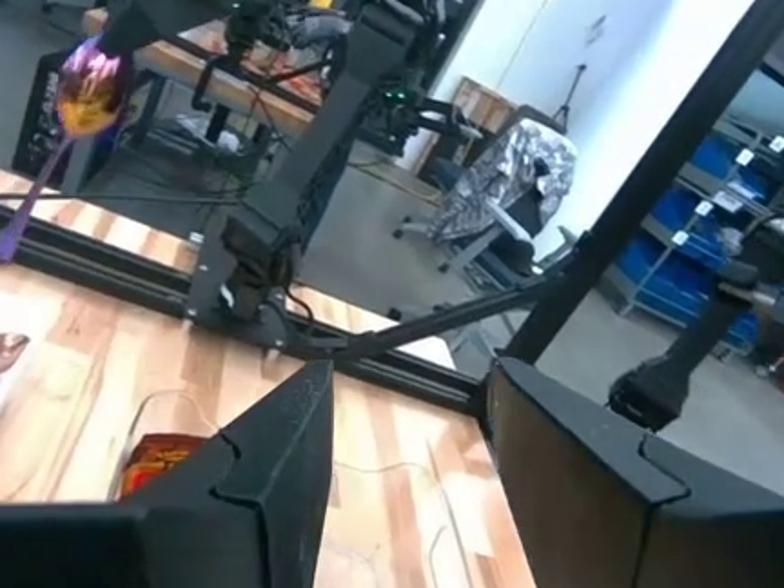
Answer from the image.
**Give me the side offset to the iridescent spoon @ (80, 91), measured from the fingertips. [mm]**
left by 186

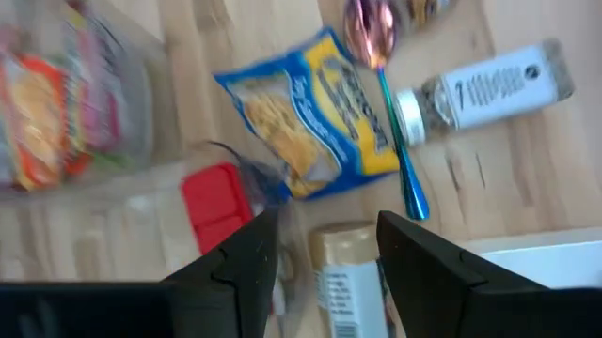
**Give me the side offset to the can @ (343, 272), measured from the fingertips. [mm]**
right by 20

